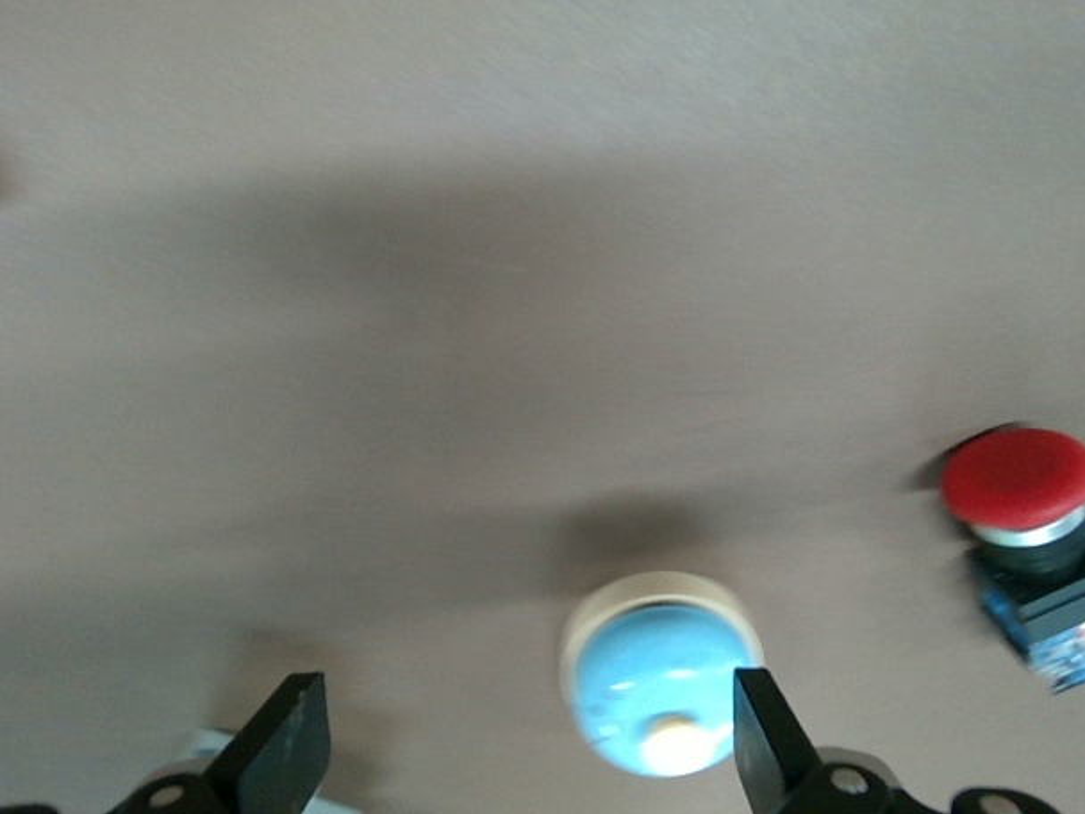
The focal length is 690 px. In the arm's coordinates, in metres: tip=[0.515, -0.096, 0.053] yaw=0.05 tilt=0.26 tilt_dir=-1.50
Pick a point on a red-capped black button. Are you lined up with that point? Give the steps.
Red-capped black button: at (1021, 477)
Spot straight below the gripper: (537, 551)
Offset right in the picture ≈ 0.134 m
Offset up in the picture ≈ 0.034 m
Picture right, in the arm's axes = (cos(yaw), sin(yaw)) = (cos(0.05), sin(0.05)) = (0.999, 0.050)
Picture up, in the arm's axes = (-sin(yaw), cos(yaw)) = (-0.050, 0.999)
Move = offset right * picture right + offset up * picture up = 0.134 * (0.999, 0.050) + 0.034 * (-0.050, 0.999) = (0.132, 0.041) m
Target = tip + move = (0.515, -0.096) + (0.132, 0.041) = (0.647, -0.055) m
Distance to move = sqrt(0.132^2 + 0.041^2) = 0.138 m
Lined up (within 0.02 m)? 0.138 >= 0.02, so no
